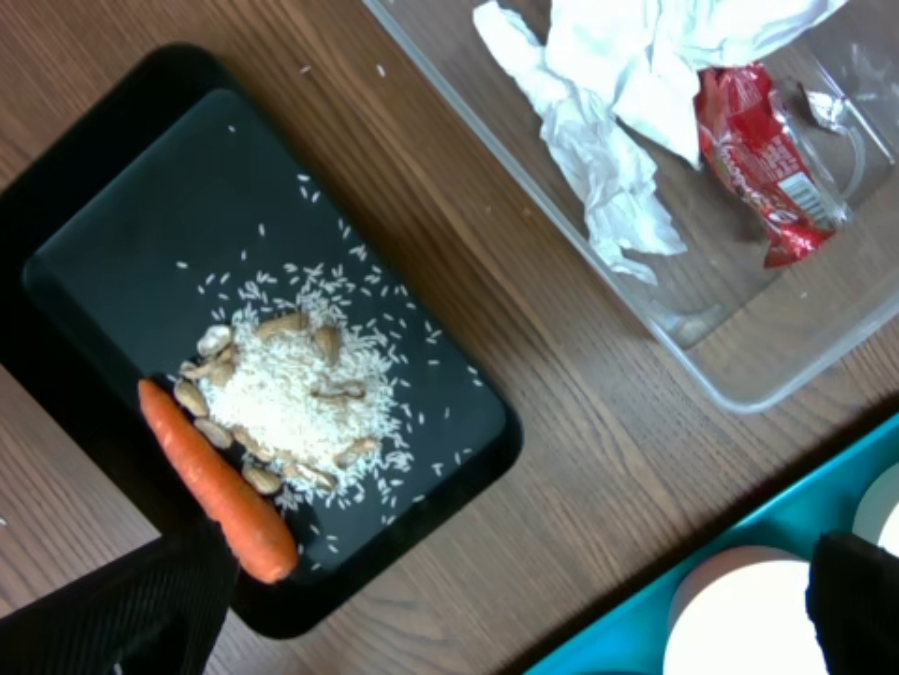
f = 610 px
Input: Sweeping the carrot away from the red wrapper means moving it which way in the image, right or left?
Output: Left
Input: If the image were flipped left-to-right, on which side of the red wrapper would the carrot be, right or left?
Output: Right
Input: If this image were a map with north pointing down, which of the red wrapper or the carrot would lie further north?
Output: The carrot
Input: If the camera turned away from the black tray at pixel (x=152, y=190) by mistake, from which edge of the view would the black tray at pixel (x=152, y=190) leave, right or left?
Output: Left
